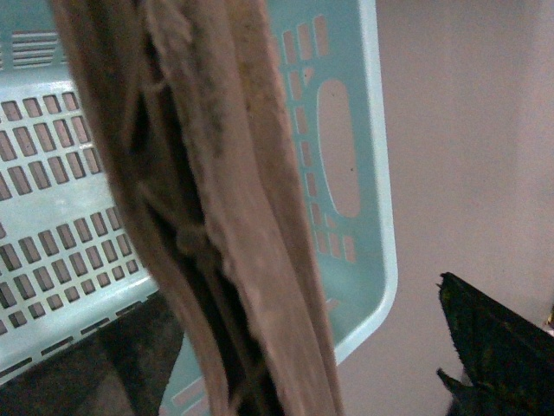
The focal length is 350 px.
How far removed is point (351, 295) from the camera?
29.2 centimetres

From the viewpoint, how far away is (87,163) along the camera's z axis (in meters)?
0.274

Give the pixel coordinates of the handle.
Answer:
(216, 217)

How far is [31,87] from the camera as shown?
0.798 ft

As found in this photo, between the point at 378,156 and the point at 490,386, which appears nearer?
the point at 490,386

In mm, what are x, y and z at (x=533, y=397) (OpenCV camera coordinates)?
(51, 37, 68)

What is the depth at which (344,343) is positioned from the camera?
0.258 m

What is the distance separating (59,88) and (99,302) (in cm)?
17.4

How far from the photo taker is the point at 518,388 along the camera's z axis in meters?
0.072

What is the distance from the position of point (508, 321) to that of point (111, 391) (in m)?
0.085

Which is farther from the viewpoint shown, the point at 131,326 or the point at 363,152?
the point at 363,152

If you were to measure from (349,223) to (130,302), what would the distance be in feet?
0.685

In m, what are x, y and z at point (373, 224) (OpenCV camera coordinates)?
(0.072, 0.009, 0.256)

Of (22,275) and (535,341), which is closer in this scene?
(535,341)

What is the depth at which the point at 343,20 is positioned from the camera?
0.690 ft

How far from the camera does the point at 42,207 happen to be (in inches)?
10.22

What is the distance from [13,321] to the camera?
0.258 meters

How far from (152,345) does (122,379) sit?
10 millimetres
